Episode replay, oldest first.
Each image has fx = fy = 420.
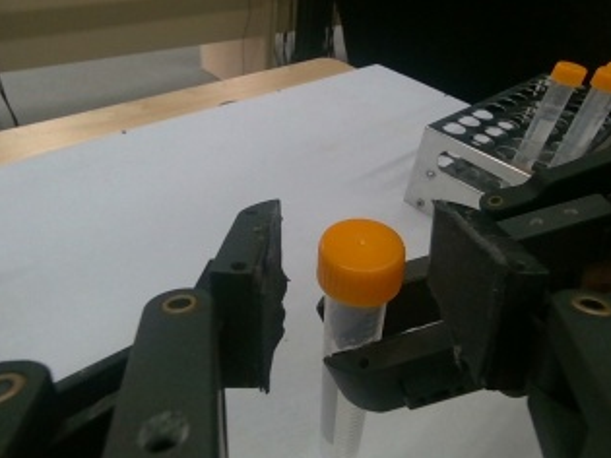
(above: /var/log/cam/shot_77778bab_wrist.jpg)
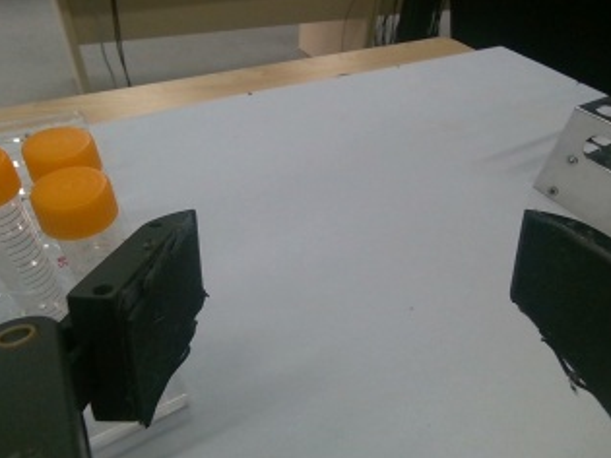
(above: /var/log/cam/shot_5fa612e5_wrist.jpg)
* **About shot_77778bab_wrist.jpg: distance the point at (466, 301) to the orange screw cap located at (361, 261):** 1 inch
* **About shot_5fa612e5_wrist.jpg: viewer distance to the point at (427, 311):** 10 inches
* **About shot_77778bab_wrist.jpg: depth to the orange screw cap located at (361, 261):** 4 inches
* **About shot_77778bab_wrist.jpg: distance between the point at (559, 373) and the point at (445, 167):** 11 inches
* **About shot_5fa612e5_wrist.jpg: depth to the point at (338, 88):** 18 inches
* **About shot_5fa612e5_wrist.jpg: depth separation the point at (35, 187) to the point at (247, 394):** 3 inches
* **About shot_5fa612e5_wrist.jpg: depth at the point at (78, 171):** 5 inches
